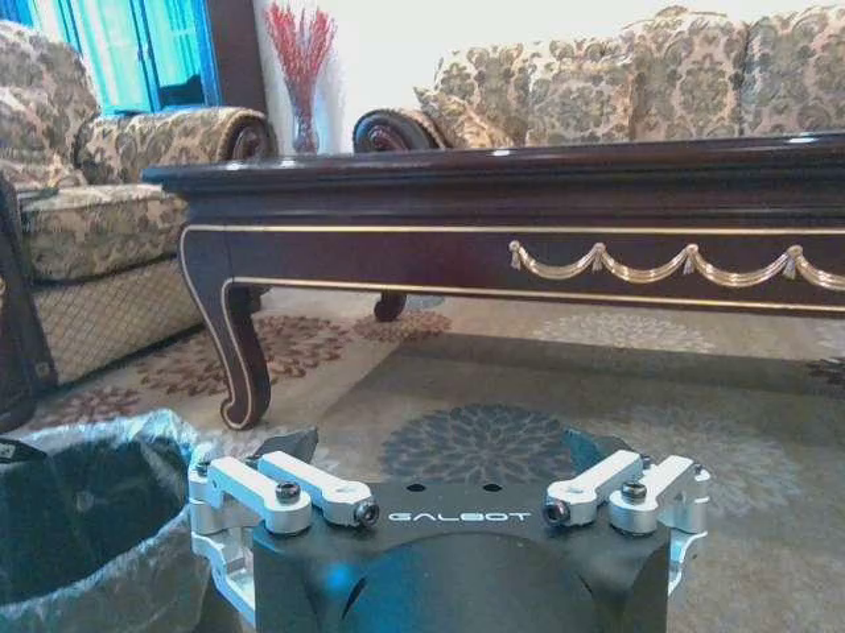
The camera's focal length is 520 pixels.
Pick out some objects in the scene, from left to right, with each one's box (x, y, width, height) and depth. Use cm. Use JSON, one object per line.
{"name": "floral sofa", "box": [0, 21, 276, 369], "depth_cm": 116.0}
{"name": "trash can", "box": [0, 410, 214, 223], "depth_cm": 50.4}
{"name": "floral cushion", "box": [0, 21, 99, 140], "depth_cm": 161.9}
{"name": "floral cushion", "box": [21, 185, 165, 96], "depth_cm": 112.7}
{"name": "blue curtain", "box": [67, 0, 86, 112], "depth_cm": 287.1}
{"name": "floral cushion", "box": [77, 107, 190, 78], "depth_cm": 169.1}
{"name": "dark wooden coffee table", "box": [145, 135, 700, 294], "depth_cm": 60.5}
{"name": "red dried flower", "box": [264, 3, 71, 108], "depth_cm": 274.4}
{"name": "glass vase", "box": [293, 108, 27, 46], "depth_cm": 285.3}
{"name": "floral sofa", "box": [354, 5, 491, 147], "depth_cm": 204.9}
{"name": "floral cushion", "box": [416, 88, 98, 61], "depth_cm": 195.9}
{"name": "floral cushion", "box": [433, 44, 96, 101], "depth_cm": 229.8}
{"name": "floral cushion", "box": [527, 57, 107, 88], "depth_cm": 206.5}
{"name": "floral cushion", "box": [621, 7, 126, 134], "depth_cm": 203.7}
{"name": "floral cushion", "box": [742, 7, 103, 129], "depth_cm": 189.9}

